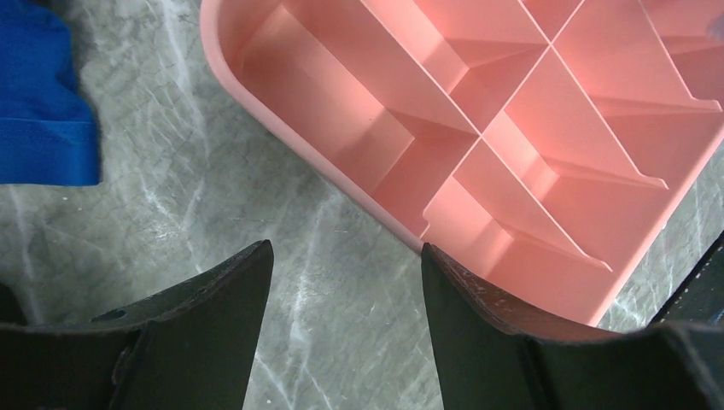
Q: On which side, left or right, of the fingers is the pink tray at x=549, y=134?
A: Right.
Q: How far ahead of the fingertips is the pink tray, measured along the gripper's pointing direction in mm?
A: ~110 millimeters.
